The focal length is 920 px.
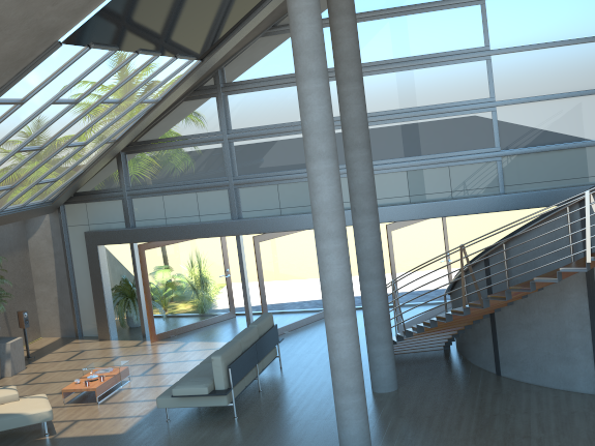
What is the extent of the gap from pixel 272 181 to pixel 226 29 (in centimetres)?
337

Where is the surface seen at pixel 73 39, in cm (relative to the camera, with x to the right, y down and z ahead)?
(-276, -226, 1122)

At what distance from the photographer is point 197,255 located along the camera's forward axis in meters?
19.0

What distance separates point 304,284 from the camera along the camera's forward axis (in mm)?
18148

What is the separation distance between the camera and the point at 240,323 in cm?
1904

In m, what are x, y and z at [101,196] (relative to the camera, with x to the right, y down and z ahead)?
(-4.00, -0.55, 18.69)

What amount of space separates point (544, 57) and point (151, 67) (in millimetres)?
6789

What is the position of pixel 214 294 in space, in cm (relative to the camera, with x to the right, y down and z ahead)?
(-175, 151, 1936)

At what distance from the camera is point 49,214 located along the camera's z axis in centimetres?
1945

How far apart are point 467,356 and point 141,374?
5542 millimetres

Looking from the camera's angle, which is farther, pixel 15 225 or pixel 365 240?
pixel 15 225

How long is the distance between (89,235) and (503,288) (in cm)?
923

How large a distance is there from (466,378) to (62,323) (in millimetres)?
9856

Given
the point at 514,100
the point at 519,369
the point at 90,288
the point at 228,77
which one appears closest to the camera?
the point at 519,369

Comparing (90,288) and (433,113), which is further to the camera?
(90,288)

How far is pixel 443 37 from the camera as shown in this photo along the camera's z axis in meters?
16.2

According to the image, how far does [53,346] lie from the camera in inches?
747

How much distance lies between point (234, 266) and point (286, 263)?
994cm

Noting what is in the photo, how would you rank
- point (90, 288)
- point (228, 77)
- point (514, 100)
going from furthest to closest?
1. point (90, 288)
2. point (228, 77)
3. point (514, 100)

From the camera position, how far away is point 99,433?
12737mm

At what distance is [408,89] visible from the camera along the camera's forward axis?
16.4 metres

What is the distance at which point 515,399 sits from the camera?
12.1 metres
